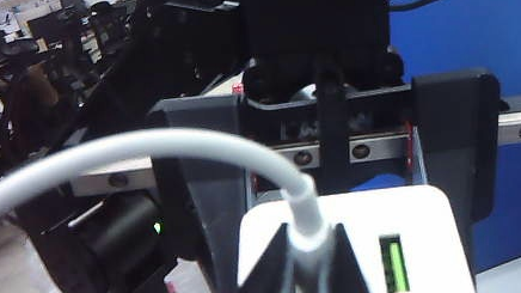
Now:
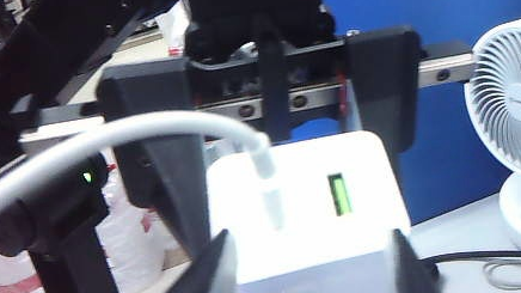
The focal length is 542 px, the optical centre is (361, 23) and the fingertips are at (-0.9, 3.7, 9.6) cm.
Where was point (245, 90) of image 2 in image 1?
[303, 135]
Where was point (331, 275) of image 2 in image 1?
out of view
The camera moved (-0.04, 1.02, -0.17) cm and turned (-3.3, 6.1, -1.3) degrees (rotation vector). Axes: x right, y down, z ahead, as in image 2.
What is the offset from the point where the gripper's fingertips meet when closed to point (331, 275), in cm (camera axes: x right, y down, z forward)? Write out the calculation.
Match in image 1: out of view, so can't triangulate
Depth ≈ 11.3 cm
Right of the camera = (x - centre x) * depth / focal length = (331 - 361) * 11.3 / 542 = -0.6 cm
Down from the camera = (y - centre y) * depth / focal length = (275 - 23) * 11.3 / 542 = 5.3 cm
From the fingertips = (right, down, depth) - fingertips = (-0.6, 5.3, 11.3) - (-0.9, 3.7, 9.6) = (0.3, 1.6, 1.7) cm
Would the fingertips close on that exact spot? no
